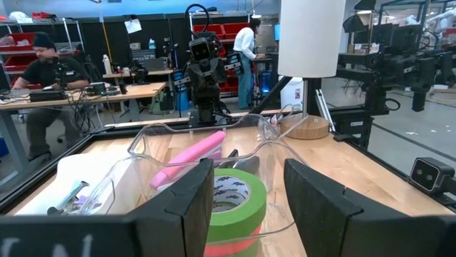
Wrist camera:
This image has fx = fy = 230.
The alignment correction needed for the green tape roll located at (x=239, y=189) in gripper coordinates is 0.3 cm right and 12.3 cm down.
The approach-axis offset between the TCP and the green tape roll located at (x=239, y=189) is 16.6 cm.
